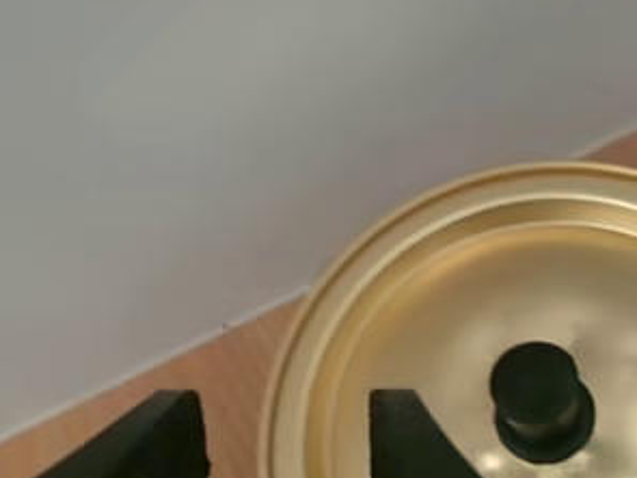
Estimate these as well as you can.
If a grasp were aimed at the exact centre of this view, on which side of the gripper would the lid be, right or left? Return JSON. Answer: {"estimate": "right"}
Would the lid survive a crop that discards the left half of the image? Return JSON. Answer: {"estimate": "yes"}
